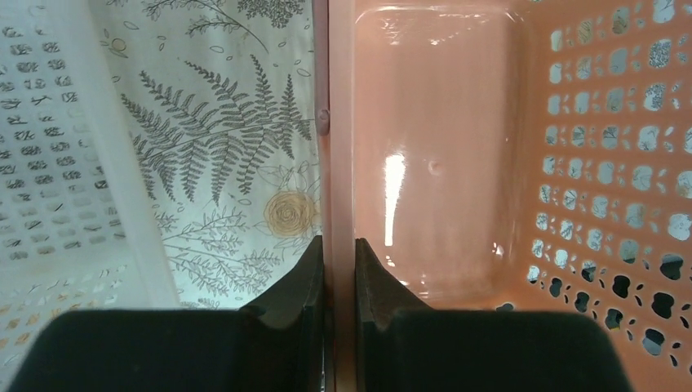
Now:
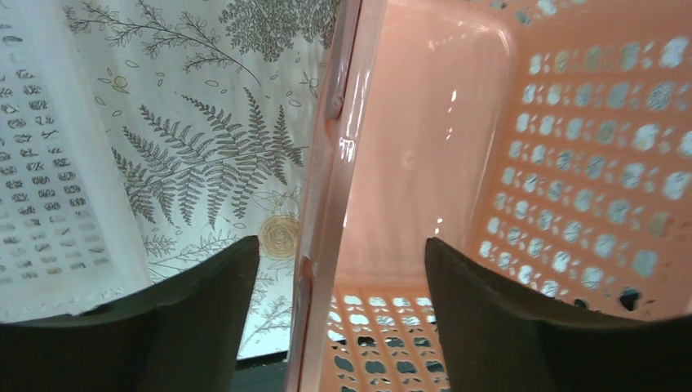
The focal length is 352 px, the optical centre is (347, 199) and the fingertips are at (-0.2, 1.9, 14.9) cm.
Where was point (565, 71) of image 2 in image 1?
[591, 40]
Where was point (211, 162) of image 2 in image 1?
[216, 134]
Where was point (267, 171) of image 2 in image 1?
[274, 145]
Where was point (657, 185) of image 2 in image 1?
out of view
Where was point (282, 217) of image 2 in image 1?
[289, 193]
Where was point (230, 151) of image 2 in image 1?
[235, 122]
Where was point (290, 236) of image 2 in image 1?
[297, 213]
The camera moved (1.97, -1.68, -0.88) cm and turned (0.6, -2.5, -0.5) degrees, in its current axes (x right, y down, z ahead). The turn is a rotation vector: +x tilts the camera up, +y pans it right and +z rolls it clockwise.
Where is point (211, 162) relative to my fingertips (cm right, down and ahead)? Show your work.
In image 1: (216, 134)
Lens distortion: small
With the camera's turn undone = (216, 134) rotated by (-0.6, 2.5, 0.5) degrees = (234, 138)
Shift in y = 138 - 162 = -24 px
Pixels from centre = 138 - 199 = -61 px
Depth = (focal length · move down - pixels from centre · move ahead) / shift = (352 · (-1.68) - (-61) · (-0.88)) / (-24) = (-591.36 - 53.68) / (-24) = -645.04 / (-24) = 26.9 cm
Right of the camera = (x - centre x) · depth / focal length = (211 - 347) · 26.9 / 352 = -10.4 cm
Down from the camera = (y - centre y) · depth / focal length = (162 - 199) · 26.9 / 352 = -2.8 cm
From the fingertips = (right, down, depth) - fingertips = (-10.4, -2.8, 26.9) - (-0.2, 1.9, 14.9) = (-10.2, -4.7, 12.0) cm
Between the fingers? no
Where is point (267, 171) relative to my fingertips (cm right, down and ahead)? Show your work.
In image 1: (274, 145)
Lens distortion: small
With the camera's turn undone = (274, 145) rotated by (-0.6, 2.5, 0.5) degrees = (290, 149)
Shift in x = 290 - 267 = 23 px
Pixels from centre = 290 - 347 = -57 px
Depth = (focal length · move right - pixels from centre · move ahead) / shift = (352 · 1.97 - (-57) · (-0.88)) / 23 = (693.44 - 50.16) / 23 = 643.28 / 23 = 28.0 cm
Right of the camera = (x - centre x) · depth / focal length = (267 - 347) · 28.0 / 352 = -6.4 cm
Down from the camera = (y - centre y) · depth / focal length = (171 - 199) · 28.0 / 352 = -2.2 cm
From the fingertips = (right, down, depth) - fingertips = (-6.4, -2.2, 28.0) - (-0.2, 1.9, 14.9) = (-6.2, -4.1, 13.1) cm
Between the fingers? no
